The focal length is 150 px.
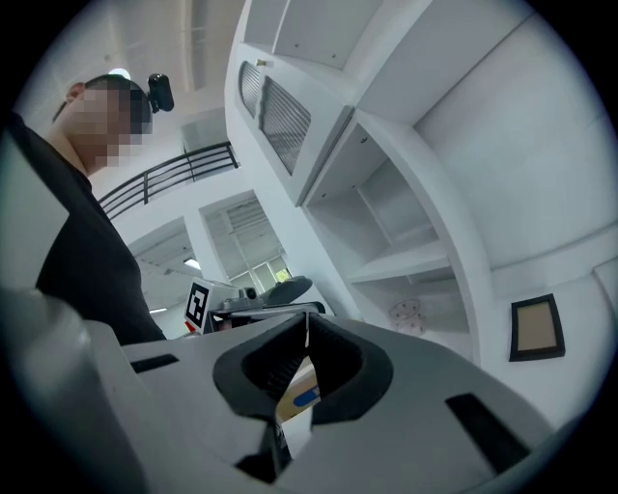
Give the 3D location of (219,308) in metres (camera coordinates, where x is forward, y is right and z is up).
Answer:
(0.164, -0.116, -0.083)

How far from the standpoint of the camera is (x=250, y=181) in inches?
72.76

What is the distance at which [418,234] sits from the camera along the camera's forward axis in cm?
36.1

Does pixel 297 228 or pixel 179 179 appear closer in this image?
pixel 297 228

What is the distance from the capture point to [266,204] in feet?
5.42

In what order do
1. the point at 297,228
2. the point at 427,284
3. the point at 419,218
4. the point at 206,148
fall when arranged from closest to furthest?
1. the point at 419,218
2. the point at 427,284
3. the point at 297,228
4. the point at 206,148

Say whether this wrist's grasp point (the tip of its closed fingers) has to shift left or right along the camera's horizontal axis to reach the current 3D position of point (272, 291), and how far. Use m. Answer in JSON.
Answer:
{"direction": "left", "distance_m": 0.230}

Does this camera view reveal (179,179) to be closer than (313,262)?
No

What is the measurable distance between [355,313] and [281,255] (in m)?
4.06

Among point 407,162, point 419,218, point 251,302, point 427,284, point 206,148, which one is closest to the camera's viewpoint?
point 407,162

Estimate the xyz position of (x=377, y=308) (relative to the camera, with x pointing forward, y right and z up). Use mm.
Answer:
(385, 198, -187)

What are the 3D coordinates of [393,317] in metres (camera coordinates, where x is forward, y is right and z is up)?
(0.394, 0.264, -0.231)

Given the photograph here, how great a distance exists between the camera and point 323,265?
1075mm

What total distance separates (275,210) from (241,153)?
1.08 meters

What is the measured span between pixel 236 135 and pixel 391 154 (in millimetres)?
2331

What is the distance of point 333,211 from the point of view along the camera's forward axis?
427 millimetres

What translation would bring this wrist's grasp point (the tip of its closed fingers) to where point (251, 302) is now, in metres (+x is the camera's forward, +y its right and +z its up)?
(0.099, -0.081, -0.035)

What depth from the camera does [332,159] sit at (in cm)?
25.2

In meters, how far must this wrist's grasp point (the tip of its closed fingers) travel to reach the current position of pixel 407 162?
0.21

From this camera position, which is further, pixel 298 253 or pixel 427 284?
pixel 298 253

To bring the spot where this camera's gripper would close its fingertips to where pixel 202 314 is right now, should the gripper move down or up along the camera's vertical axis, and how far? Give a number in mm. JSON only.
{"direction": "down", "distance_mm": 33}

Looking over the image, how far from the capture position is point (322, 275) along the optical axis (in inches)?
45.59

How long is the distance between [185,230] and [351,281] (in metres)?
2.79

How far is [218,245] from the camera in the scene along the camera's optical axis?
2.87m

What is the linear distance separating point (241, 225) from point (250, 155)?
1611 millimetres

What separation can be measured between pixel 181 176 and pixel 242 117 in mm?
2377

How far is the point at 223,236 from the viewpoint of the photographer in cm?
272.9
